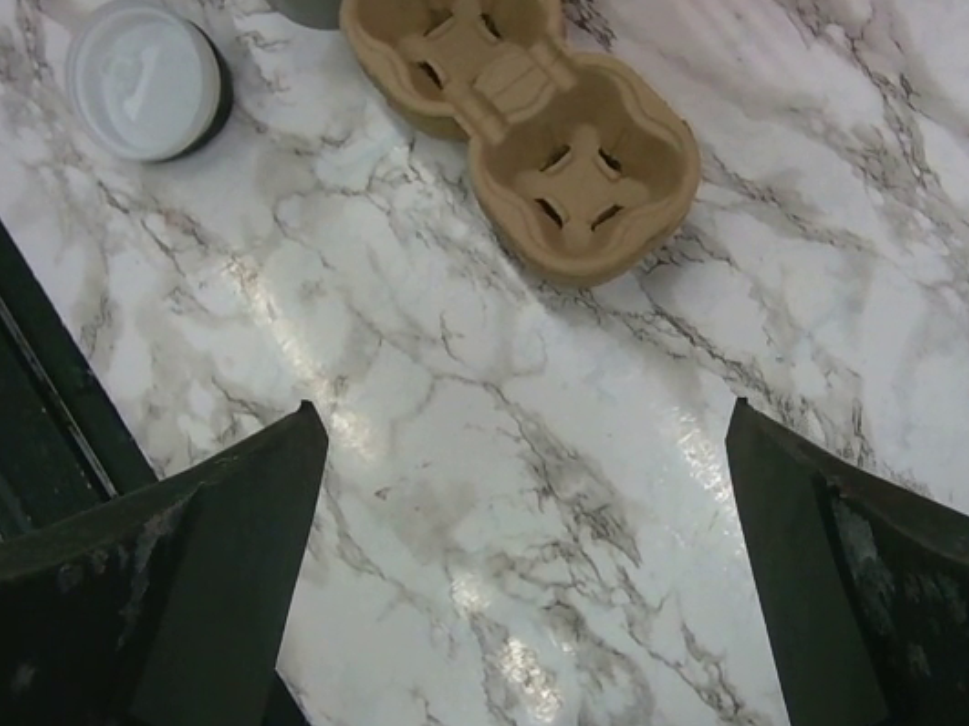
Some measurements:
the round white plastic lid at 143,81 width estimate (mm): 97
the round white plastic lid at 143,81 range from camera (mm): 433
